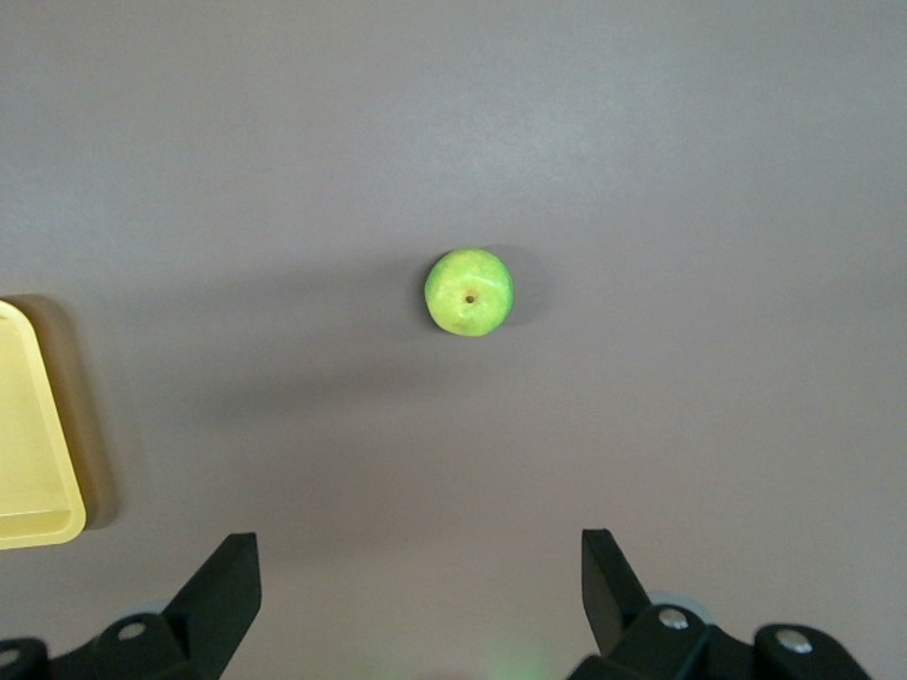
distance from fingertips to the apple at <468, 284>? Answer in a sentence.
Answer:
The separation between the fingertips and the apple at <468, 284> measures 33.7 centimetres.
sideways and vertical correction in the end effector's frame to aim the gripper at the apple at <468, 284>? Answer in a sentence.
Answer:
The sideways and vertical offset from the gripper's axis to the apple at <468, 284> is 2.4 centimetres right and 7.3 centimetres up.
